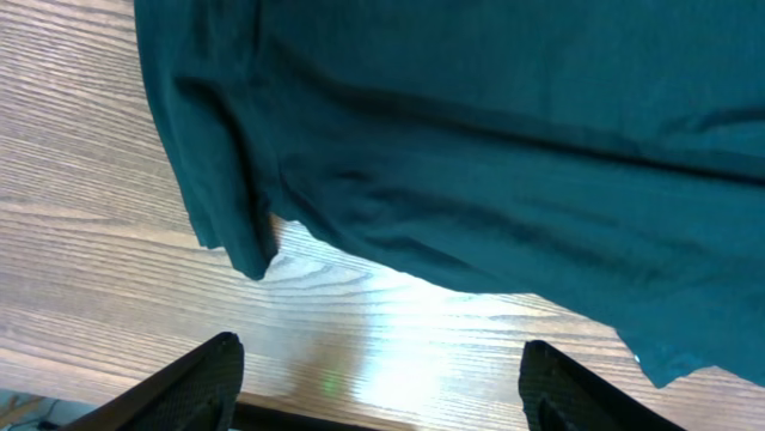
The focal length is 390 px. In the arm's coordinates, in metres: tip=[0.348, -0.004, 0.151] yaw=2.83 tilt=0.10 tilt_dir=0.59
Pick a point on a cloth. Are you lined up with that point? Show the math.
Cloth: at (506, 143)
Where the gripper would land: (400, 136)
Offset right in the picture: about 0.062 m
Offset up in the picture: about -0.001 m
Picture right, in the arm's axes = (cos(yaw), sin(yaw)) = (cos(2.83), sin(2.83)) = (-0.952, 0.307)
Picture up, in the arm's axes = (-sin(yaw), cos(yaw)) = (-0.307, -0.952)
Move = offset right * picture right + offset up * picture up = 0.062 * (-0.952, 0.307) + (-0.001) * (-0.307, -0.952) = (-0.059, 0.020) m
Target = tip + move = (0.348, -0.004) + (-0.059, 0.020) = (0.289, 0.016) m
Length of the move = sqrt((-0.059)^2 + 0.020^2) = 0.062 m
Lined up (within 0.02 m)? 0.062 >= 0.02, so no
